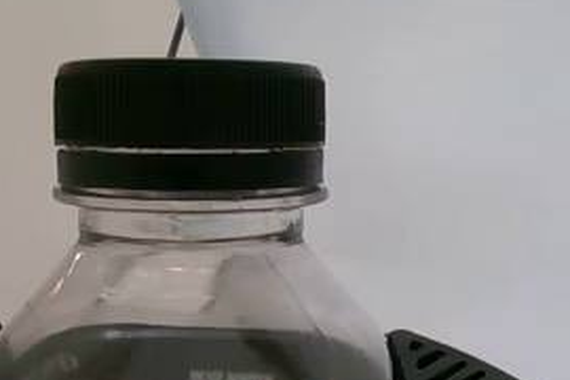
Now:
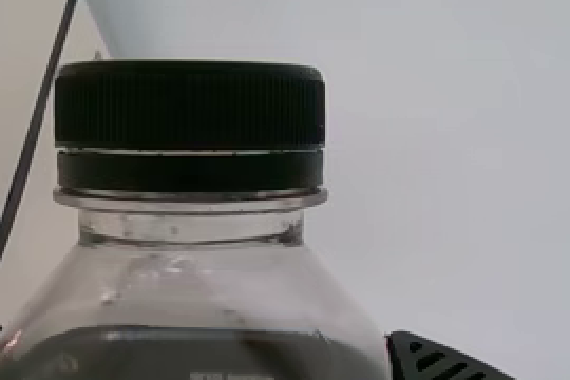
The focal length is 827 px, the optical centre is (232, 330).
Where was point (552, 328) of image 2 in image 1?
out of view
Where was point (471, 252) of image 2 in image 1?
out of view
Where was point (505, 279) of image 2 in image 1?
out of view
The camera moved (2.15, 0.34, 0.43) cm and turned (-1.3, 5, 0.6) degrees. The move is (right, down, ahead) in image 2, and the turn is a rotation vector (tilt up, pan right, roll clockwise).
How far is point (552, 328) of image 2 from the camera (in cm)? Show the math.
Same point in image 1: out of view, so can't triangulate
Estimated depth ≈ 90.3 cm
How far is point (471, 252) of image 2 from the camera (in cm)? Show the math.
Same point in image 1: out of view, so can't triangulate
Estimated depth ≈ 81.2 cm
